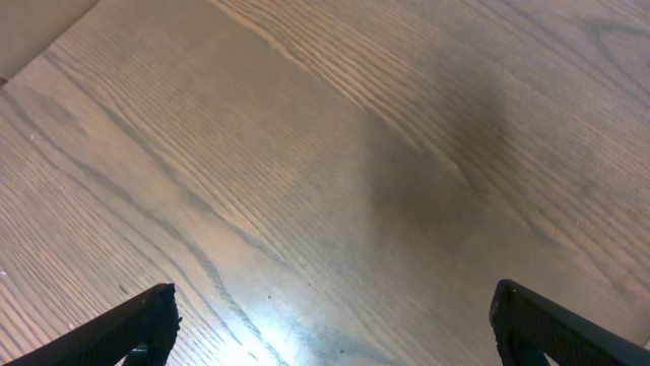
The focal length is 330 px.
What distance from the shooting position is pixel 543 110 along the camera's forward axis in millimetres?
361

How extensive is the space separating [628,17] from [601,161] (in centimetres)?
18.8

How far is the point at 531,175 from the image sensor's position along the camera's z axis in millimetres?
344

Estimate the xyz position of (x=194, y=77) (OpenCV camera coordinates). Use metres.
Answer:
(-0.160, -0.127, 0.395)

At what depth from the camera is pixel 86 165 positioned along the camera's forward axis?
375 millimetres

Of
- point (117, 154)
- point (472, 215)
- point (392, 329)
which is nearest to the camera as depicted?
point (392, 329)

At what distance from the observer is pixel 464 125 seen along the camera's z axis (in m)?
0.36

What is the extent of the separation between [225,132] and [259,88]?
6.5 centimetres

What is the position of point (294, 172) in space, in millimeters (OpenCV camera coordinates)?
(-36, -12, 359)

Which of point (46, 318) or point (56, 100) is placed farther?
point (56, 100)

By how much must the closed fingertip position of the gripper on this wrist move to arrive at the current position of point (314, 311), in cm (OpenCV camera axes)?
(-1.2, 9.1, 22.7)

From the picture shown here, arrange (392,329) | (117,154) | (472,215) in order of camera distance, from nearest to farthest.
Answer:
(392,329), (472,215), (117,154)

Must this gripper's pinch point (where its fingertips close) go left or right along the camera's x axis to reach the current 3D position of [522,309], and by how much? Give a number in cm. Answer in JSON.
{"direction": "right", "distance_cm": 4.9}

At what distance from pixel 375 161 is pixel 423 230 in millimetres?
88

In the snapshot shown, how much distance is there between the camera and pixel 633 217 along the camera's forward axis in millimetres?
328

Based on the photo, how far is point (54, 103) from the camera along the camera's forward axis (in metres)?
0.40

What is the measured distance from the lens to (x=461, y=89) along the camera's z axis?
0.37 metres

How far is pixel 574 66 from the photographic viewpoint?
1.225ft

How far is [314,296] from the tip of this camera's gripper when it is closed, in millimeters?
244

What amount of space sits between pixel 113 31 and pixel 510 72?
493 millimetres

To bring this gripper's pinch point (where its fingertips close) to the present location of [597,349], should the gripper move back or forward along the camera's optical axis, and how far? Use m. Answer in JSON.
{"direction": "back", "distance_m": 0.037}

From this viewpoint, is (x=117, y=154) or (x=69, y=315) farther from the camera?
(x=117, y=154)

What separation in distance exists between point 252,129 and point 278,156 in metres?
0.04

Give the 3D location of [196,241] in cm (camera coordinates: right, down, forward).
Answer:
(-13.7, 6.1, 34.6)

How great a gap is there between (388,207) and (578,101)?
0.25 m

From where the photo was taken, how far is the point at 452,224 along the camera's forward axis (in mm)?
336
